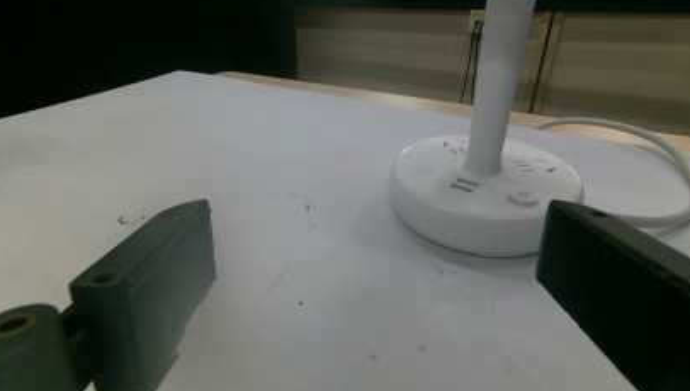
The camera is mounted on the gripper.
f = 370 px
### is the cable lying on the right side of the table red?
No, it's white.

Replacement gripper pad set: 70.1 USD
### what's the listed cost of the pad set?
70.1 USD

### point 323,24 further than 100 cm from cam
yes

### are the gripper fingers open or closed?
Open

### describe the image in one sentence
A white post on a round base with outlets and a button stands on a white tabletop, with two dark gripper fingers in the foreground.

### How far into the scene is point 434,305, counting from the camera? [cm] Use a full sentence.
The depth of point 434,305 is 18.2 cm.

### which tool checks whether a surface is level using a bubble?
A spirit level

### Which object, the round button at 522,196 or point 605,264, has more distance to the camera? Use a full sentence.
Of the round button at 522,196 and point 605,264, the camera is farther from the round button at 522,196.

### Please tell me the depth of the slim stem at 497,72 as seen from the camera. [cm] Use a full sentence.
Looking through the camera, the slim stem at 497,72 is about 19.9 cm away.

